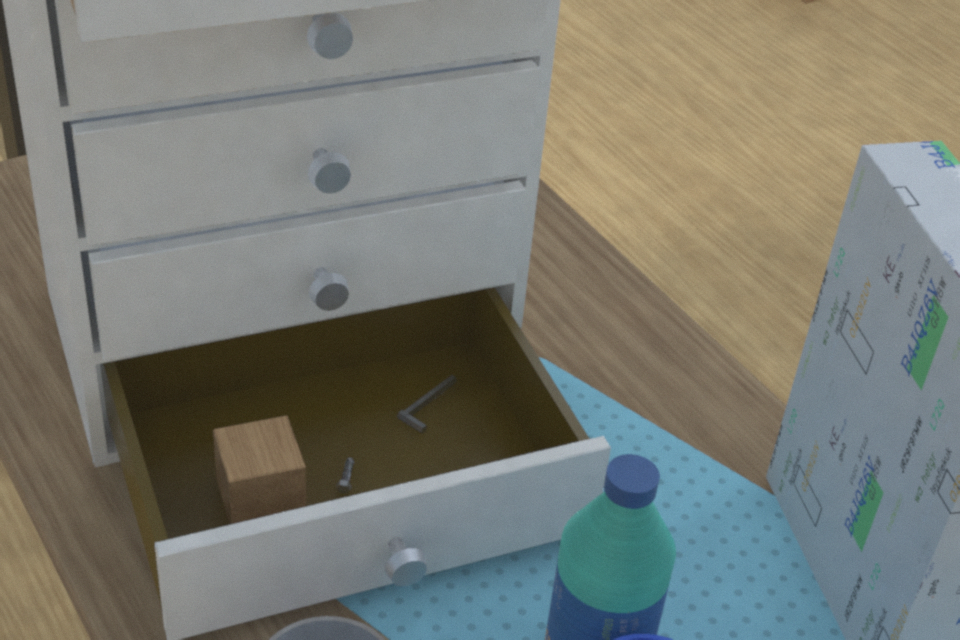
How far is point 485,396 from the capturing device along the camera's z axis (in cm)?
111.0

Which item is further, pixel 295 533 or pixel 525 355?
pixel 525 355

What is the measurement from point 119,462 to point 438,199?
30.8 centimetres

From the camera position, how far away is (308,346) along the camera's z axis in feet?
3.588

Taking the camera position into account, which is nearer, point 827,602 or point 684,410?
point 827,602

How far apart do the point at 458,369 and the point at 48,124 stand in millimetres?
401

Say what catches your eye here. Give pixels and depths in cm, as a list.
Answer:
- bolt (346,476): 102.4 cm
- block (259,469): 96.2 cm

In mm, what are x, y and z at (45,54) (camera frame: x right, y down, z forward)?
(-252, -154, 825)

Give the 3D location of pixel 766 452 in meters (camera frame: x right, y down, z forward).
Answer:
(0.223, 0.103, 1.106)

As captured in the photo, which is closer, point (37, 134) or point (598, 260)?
point (37, 134)

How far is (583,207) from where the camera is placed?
242.4 centimetres

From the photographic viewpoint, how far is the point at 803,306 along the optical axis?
2258 millimetres

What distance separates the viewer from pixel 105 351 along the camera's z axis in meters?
0.963

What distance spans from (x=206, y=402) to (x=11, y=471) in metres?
0.150

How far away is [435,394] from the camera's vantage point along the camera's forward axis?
1.100 metres

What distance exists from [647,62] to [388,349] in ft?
5.982

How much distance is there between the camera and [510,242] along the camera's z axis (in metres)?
1.041

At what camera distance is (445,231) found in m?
1.010
